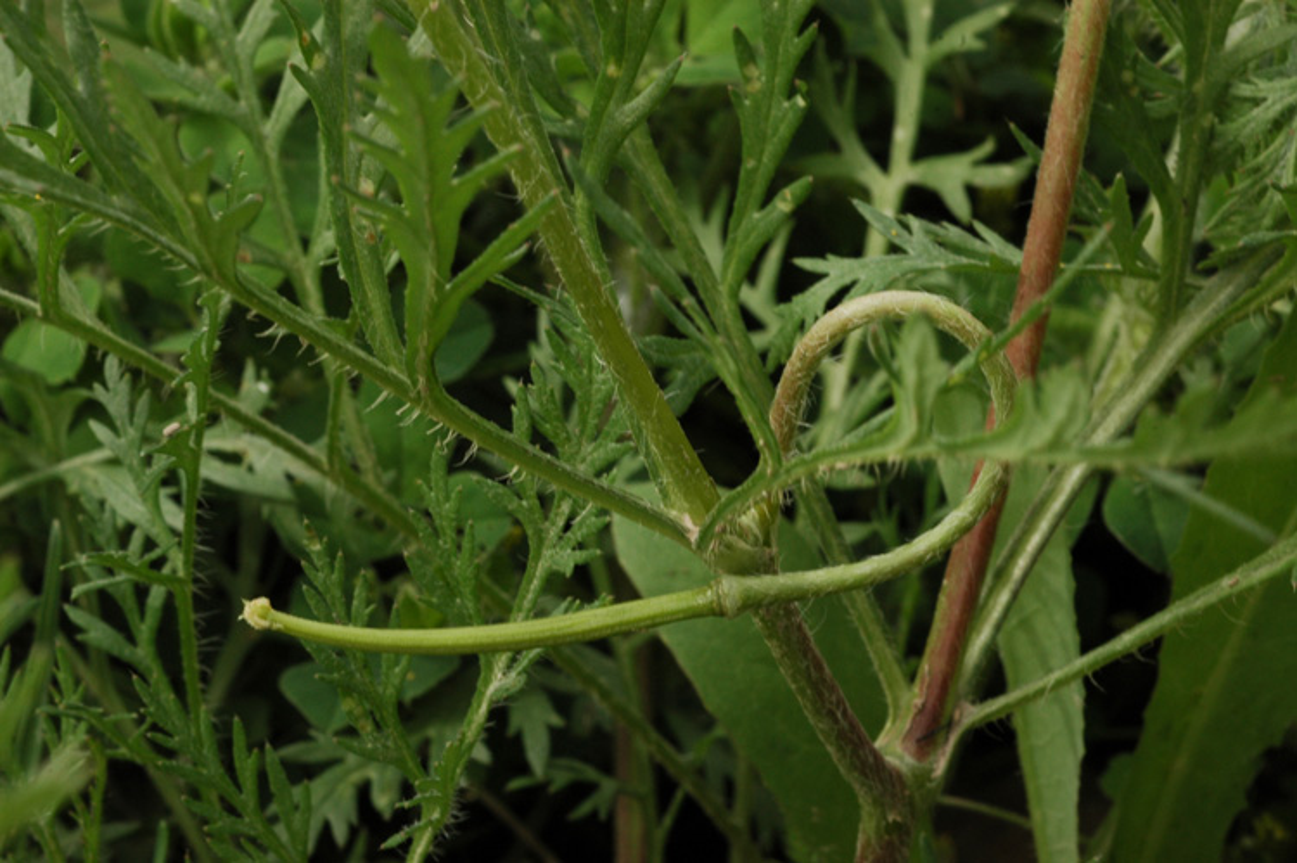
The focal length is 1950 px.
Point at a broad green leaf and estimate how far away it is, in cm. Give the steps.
Pixel: (1145, 519)
Edge pixels: (1114, 479), (1169, 568)
Size in the image = √((1169 − 1114)² + (568 − 479)²) = 105 px
Actual size ≈ 1.5 cm
Distance from the camera = focal length × actual size ÷ size in the image = 1950 × 1.5 ÷ 105 = 27.9 cm
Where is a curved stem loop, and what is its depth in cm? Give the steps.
Pixel: (725, 587)
Edge pixels: (258, 628), (1015, 379)
Size in the image = √((1015 − 258)² + (628 − 379)²) = 797 px
Actual size ≈ 7.5 cm
Distance from the camera = focal length × actual size ÷ size in the image = 1950 × 7.5 ÷ 797 = 18.4 cm
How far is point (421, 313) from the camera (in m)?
0.17
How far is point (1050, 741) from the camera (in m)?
0.25
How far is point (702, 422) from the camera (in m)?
0.33
